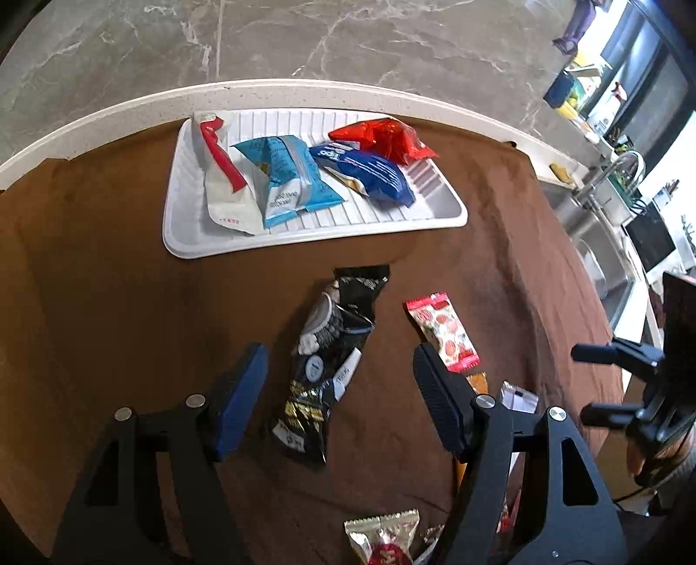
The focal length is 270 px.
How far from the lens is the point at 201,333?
0.550 feet

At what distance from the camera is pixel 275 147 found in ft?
0.652

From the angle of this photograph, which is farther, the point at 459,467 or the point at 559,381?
the point at 559,381

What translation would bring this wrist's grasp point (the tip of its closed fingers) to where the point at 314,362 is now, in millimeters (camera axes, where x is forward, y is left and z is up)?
(24, 16, -11)

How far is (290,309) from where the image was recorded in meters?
0.193

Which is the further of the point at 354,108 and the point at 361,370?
the point at 354,108

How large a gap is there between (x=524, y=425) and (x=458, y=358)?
0.147 m

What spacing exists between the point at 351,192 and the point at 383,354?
0.164 metres

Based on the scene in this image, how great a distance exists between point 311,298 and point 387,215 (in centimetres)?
12.4

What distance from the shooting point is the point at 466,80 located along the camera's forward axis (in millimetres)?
318

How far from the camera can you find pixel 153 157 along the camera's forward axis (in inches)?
8.78

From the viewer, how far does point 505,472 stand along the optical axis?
43 millimetres

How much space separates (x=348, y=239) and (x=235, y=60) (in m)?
0.252

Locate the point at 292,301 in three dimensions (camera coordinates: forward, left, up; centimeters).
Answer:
(19.6, 3.7, -1.3)

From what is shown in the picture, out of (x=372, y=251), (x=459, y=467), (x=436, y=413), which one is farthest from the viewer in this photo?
(x=372, y=251)

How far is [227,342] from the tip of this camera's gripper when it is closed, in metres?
0.088

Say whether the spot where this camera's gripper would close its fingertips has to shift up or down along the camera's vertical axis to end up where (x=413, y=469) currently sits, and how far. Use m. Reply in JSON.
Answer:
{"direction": "down", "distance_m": 0.100}

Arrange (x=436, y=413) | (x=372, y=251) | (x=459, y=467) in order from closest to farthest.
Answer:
(x=436, y=413) → (x=459, y=467) → (x=372, y=251)

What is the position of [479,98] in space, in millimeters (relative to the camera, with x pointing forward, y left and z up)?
(358, -243, 329)

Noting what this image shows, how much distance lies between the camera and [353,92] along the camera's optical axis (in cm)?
29.3

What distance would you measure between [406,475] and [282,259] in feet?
0.617

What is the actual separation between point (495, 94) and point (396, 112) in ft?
0.753

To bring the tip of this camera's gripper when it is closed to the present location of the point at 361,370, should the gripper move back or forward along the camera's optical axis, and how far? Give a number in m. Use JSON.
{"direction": "forward", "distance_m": 0.055}

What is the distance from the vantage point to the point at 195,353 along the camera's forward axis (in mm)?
160

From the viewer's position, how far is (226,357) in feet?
0.546

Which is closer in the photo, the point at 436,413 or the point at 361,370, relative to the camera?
the point at 436,413

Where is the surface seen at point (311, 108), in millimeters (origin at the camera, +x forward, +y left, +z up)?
(297, 41, 224)
